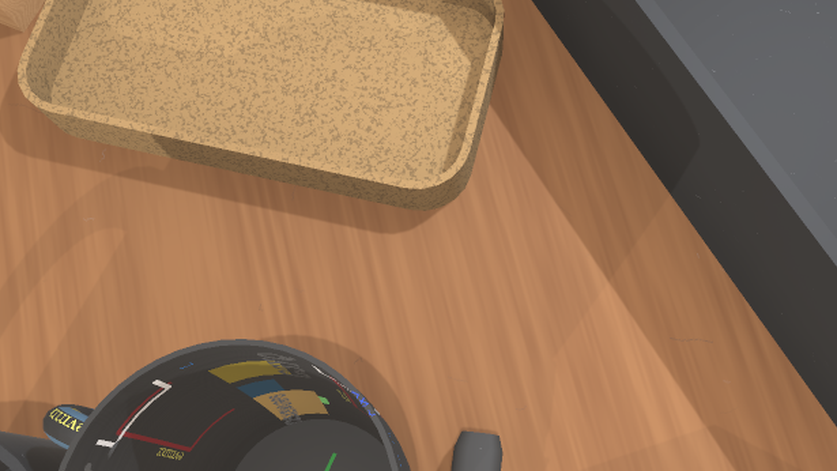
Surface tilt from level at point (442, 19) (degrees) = 0
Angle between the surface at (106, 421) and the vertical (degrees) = 0
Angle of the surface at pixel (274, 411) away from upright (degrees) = 7
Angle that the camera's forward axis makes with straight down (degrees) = 21
